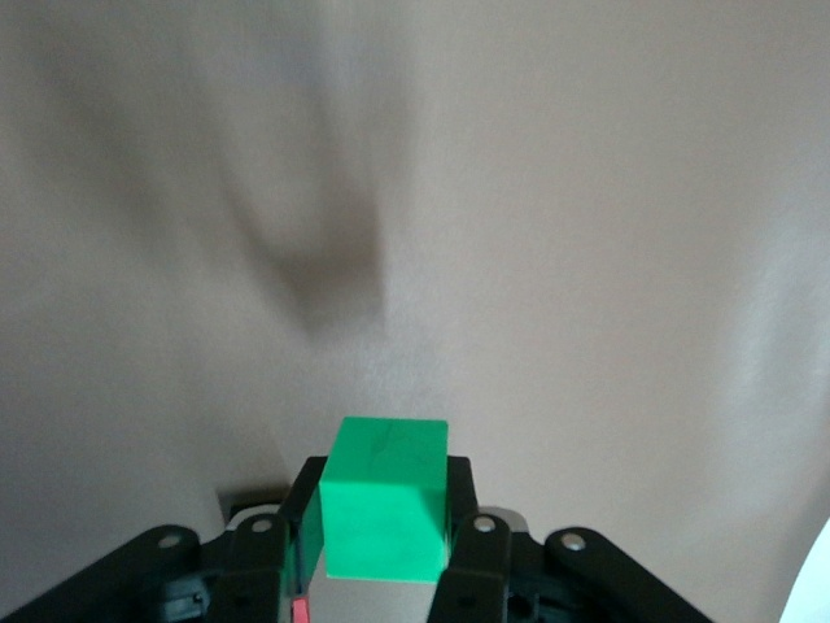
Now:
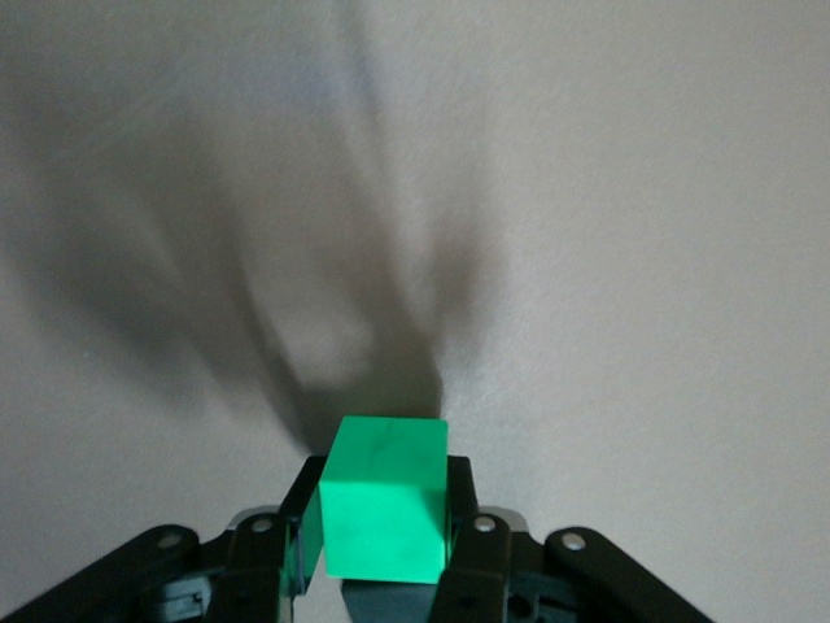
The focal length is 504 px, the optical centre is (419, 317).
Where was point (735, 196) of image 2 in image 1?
[445, 337]
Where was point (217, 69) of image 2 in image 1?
[94, 275]
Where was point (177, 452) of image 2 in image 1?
[79, 498]
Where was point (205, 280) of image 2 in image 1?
[94, 393]
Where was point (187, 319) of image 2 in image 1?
[83, 416]
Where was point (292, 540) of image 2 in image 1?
on the gripper
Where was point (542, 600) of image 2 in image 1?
on the gripper
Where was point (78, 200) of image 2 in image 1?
[1, 349]
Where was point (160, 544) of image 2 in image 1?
on the gripper
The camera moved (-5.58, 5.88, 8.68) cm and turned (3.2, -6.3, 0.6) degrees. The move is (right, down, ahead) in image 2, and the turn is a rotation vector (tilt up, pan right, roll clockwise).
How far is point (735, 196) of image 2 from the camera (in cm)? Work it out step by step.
Match in image 1: (445, 337)
Lens distortion: small
Corrected for the turn = (445, 337) rotated by (-3.2, 6.3, -0.6) degrees = (502, 365)
Shift in x = 502 - 735 = -233 px
Pixels from centre = 502 - 419 = 83 px
Depth = (focal length · move right - pixels from centre · move ahead) / shift = (504 · (-5.58) - 83 · 8.68) / (-233) = (-2812.32 - 720.44) / (-233) = -3532.76 / (-233) = 15.2 cm
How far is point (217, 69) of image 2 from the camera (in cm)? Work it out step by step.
Match in image 1: (94, 275)
Lens distortion: small
Corrected for the turn = (94, 275) rotated by (-3.2, 6.3, -0.6) degrees = (168, 308)
Shift in y = 308 - 69 = 239 px
Pixels from centre = 308 - 317 = -9 px
Depth = (focal length · move down - pixels from centre · move ahead) / shift = (504 · 5.88 - (-9) · 8.68) / 239 = (2963.52 - (-78.12)) / 239 = 3041.64 / 239 = 12.7 cm
